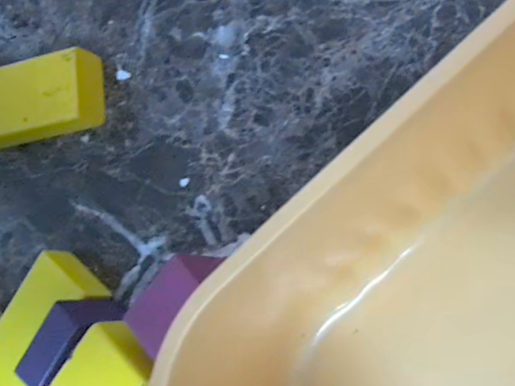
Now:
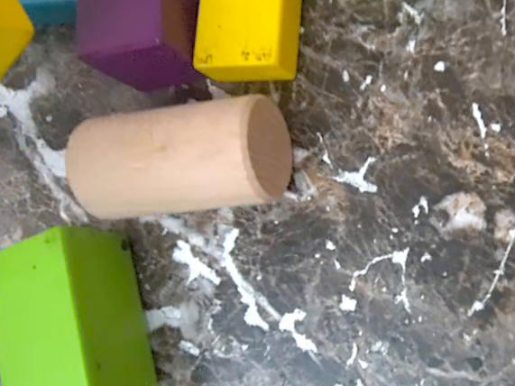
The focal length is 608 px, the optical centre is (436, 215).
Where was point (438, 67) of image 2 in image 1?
out of view
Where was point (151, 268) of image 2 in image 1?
out of view
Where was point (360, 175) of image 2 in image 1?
out of view
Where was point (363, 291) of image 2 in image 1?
out of view
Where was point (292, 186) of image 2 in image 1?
out of view
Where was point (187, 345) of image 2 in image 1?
out of view
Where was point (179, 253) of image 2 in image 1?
out of view
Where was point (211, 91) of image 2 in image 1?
out of view
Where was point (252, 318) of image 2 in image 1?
out of view
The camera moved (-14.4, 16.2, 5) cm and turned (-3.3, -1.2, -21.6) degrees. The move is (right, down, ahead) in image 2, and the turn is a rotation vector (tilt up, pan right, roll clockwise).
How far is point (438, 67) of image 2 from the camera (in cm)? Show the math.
Match in image 1: out of view, so can't triangulate
Depth by eye ≈ 19.1 cm
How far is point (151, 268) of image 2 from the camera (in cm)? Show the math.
Match in image 1: out of view, so can't triangulate
Depth by eye ≈ 20.4 cm
